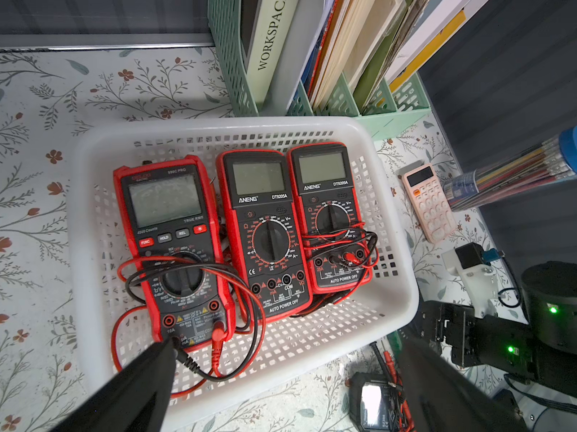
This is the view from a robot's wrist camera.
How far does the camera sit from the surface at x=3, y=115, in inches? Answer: That's 11 in.
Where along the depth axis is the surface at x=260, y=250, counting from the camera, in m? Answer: That's 0.27 m.
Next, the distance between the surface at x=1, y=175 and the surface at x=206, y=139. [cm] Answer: Just about 24 cm.
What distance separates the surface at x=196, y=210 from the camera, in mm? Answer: 230 mm.
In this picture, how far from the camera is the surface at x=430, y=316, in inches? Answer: Looks like 14 in.
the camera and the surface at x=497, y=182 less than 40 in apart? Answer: Yes
